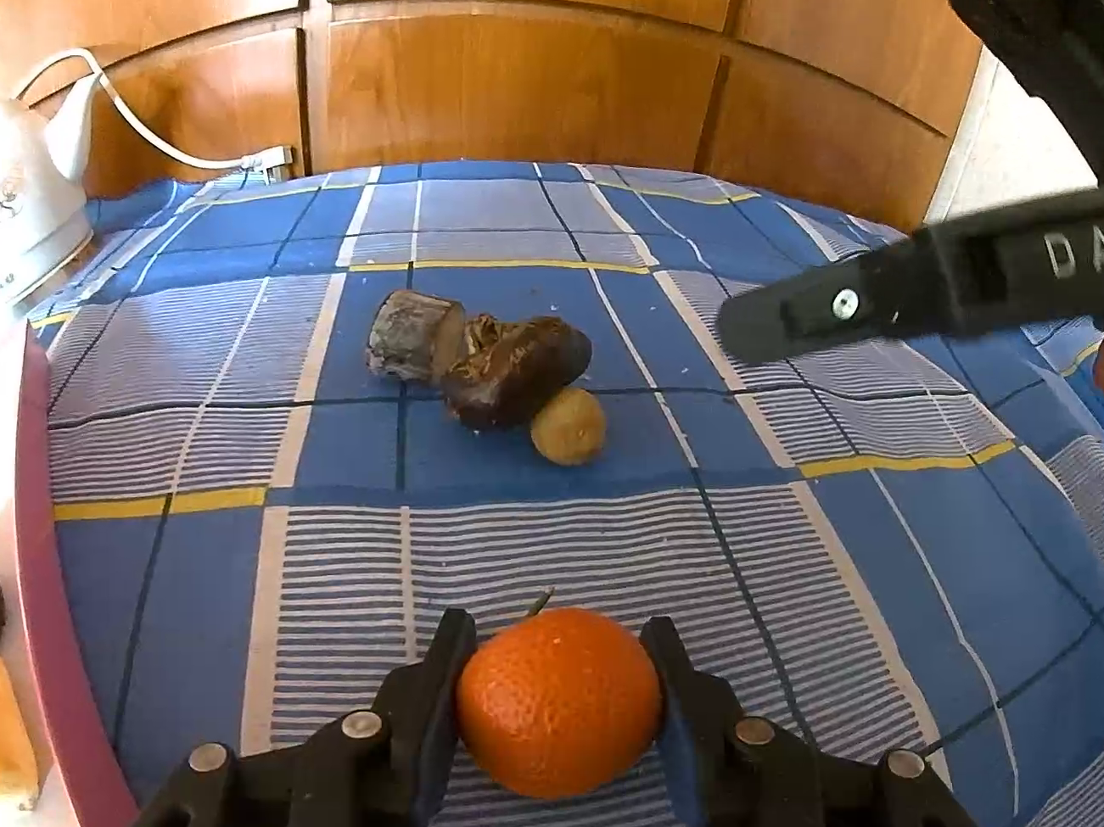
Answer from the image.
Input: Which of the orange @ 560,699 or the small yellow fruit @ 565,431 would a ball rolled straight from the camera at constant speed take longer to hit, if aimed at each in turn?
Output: the small yellow fruit
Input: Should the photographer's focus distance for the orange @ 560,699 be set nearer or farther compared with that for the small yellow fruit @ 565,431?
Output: nearer
